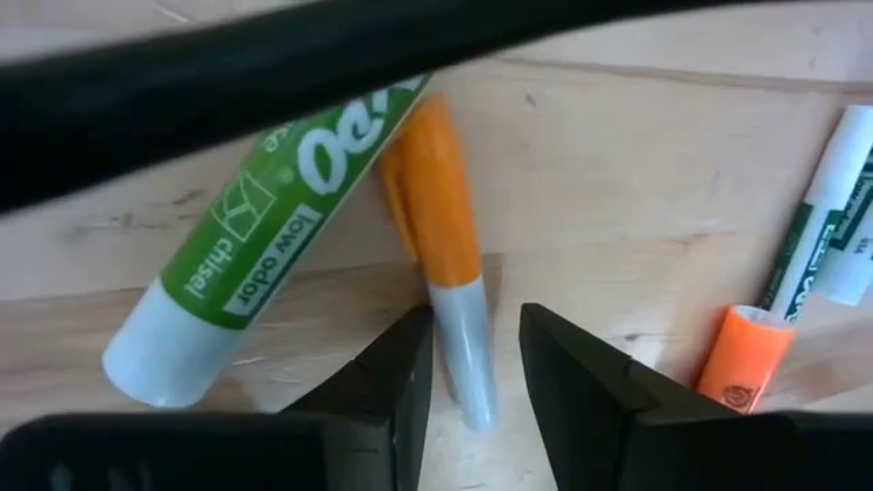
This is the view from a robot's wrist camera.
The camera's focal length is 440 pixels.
does the gripper need to shift left to line up with the green marker near (x=178, y=340)
Yes
The orange cap near (x=756, y=334), left of the hand or right of it? Tell me briefly.
I'd say right.
What is the two-direction offset between the gripper axis and the orange-capped marker near (x=423, y=158)? Use a full sentence.
Move 13 mm to the left and 42 mm up to align with the orange-capped marker near (x=423, y=158).
What's the approach-axis offset to the orange cap near (x=756, y=334) from the fingertips? Tell me briefly.
Estimated 26 mm.
